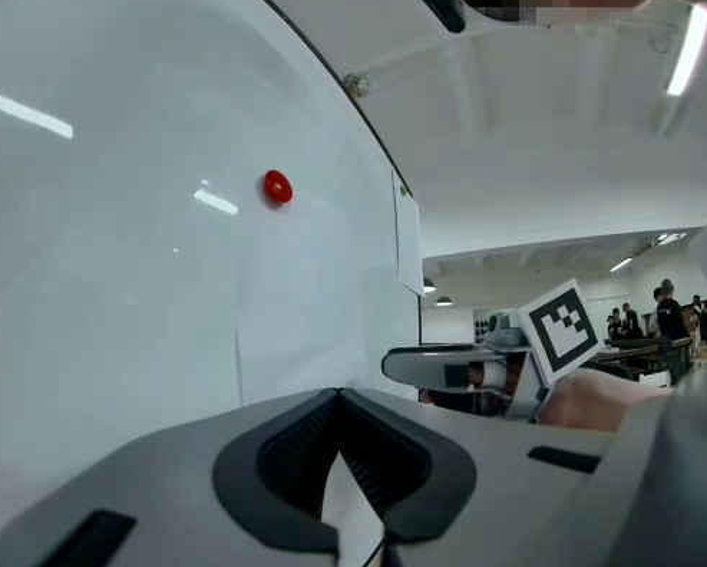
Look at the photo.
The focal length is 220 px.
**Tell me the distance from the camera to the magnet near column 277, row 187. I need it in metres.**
From the lens, the magnet near column 277, row 187 is about 0.155m away.

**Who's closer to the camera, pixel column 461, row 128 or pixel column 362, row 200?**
Comparing pixel column 461, row 128 with pixel column 362, row 200, the nearer to the camera is pixel column 362, row 200.

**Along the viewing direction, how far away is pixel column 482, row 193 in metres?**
Pixel column 482, row 193 lies at roughly 2.437m from the camera.

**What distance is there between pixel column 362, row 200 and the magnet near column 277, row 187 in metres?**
The straight-line distance between pixel column 362, row 200 and the magnet near column 277, row 187 is 0.183m.

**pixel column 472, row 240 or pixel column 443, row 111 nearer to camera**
Depth-wise, of pixel column 472, row 240 and pixel column 443, row 111, the nearer is pixel column 443, row 111.

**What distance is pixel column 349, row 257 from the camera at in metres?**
The distance from the camera to pixel column 349, row 257 is 0.263m.

